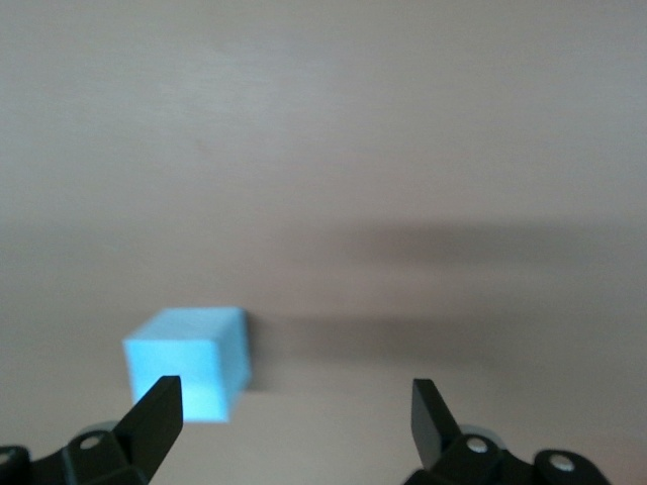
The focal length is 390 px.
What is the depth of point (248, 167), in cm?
28.3
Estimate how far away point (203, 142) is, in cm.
28.2
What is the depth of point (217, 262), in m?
0.30
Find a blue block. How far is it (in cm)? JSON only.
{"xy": [193, 363], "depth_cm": 24.4}
